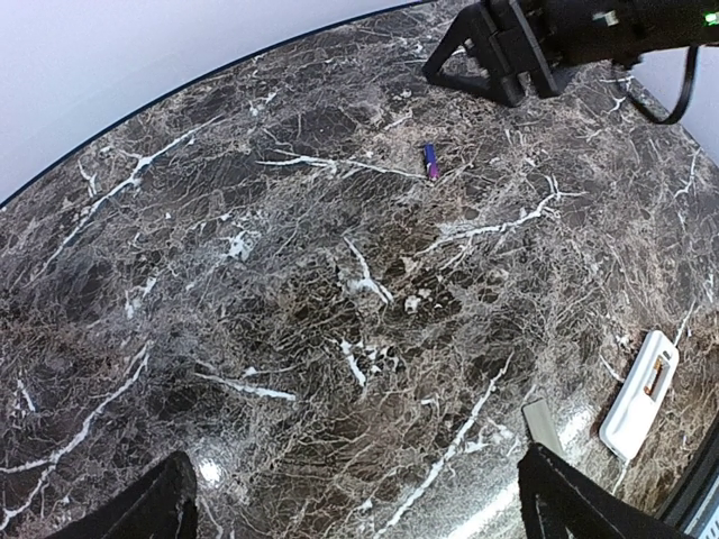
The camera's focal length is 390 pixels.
The estimated depth of point <264, 262> from the camera is 33.0 cm.
In this photo, of point <273, 323> and point <75, 160>, the more distant one is point <75, 160>.
The straight-line distance between point <75, 160> and point <264, 262> is 28.9 cm.
In this photo, of point <540, 386> and point <501, 173>, the more distant one is point <501, 173>.
From the viewpoint of this photo, point <317, 130> is 39.1 cm away.
The distance separating point <501, 173> and point <540, 386> is roughly 22.1 cm.
Point <33, 338> has a depth from the camera of 28.9 cm.
The segment joining point <317, 130> and point <33, 338> has a length of 36.8 cm.
